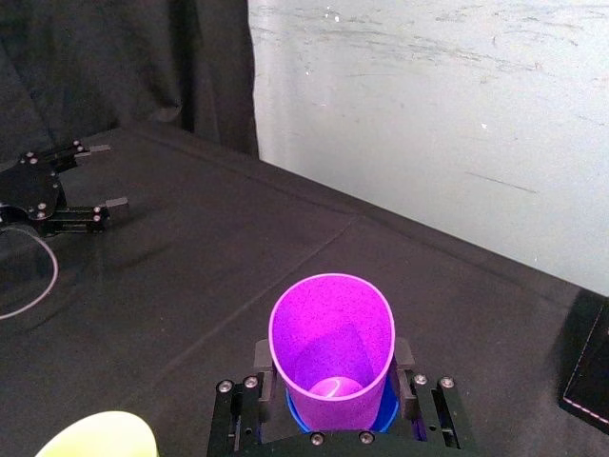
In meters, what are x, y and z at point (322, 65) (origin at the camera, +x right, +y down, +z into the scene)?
(0.029, -0.364, 0.801)

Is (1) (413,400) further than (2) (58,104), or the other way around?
(2) (58,104)

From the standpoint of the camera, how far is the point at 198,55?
784 millimetres

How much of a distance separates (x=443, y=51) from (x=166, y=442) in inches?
25.79

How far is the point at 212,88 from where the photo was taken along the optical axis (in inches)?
32.41

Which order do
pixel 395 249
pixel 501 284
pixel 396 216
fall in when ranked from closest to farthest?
pixel 501 284
pixel 395 249
pixel 396 216

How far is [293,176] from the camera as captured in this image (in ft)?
1.935

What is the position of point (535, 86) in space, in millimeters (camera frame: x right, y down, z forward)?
(333, -218, 545)

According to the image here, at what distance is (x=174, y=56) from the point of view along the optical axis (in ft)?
2.529

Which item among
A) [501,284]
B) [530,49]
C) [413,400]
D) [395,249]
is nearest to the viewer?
[413,400]

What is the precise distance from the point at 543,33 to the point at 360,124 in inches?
14.33

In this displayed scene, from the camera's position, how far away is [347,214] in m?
0.496

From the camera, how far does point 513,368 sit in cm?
30.7

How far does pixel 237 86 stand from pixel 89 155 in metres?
0.537

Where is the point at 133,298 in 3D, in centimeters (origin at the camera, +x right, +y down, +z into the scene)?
(-18.2, 6.7, 38.8)

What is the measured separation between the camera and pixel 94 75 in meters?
0.717

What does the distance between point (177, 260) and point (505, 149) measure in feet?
1.766

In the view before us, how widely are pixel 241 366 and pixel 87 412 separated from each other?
122mm

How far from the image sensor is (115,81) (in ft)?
2.442

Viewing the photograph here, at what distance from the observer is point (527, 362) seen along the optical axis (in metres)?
0.311

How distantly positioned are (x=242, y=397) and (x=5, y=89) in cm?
77.2

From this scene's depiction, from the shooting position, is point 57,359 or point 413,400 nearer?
point 413,400

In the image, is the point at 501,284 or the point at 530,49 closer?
the point at 501,284
